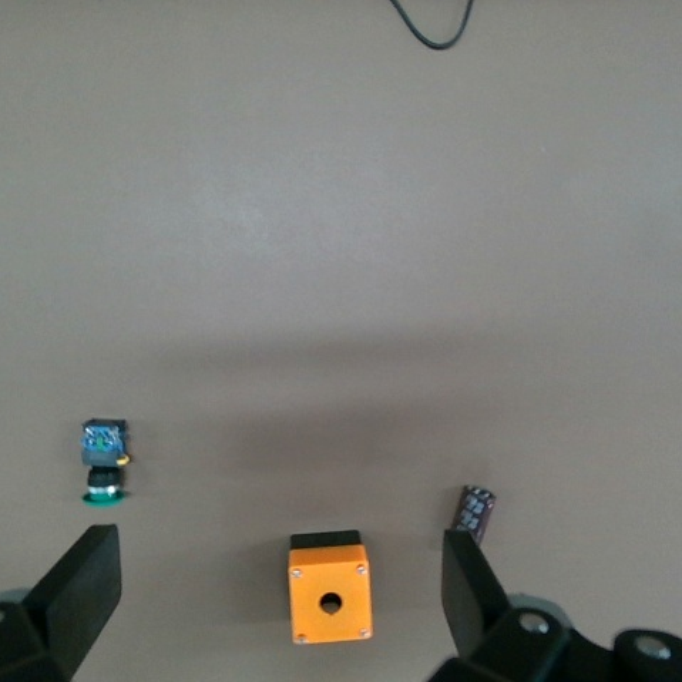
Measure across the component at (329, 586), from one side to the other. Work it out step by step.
Real size: about 7.3 cm
Edge pixels: (289, 589), (368, 584)
Size in pixels = sqrt((368 - 289)^2 + (589 - 584)^2) = 79 px
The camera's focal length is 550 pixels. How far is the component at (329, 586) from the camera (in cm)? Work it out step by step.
Distance from the camera = focal length * real size / size in pixels = 550 * 7.3 / 79 = 50.8 cm
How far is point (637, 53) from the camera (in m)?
0.511
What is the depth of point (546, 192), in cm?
52.4
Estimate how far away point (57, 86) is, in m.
0.490
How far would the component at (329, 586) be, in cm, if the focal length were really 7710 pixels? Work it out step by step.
Distance from the camera = focal length * real size / size in pixels = 7710 * 7.3 / 79 = 712.4 cm
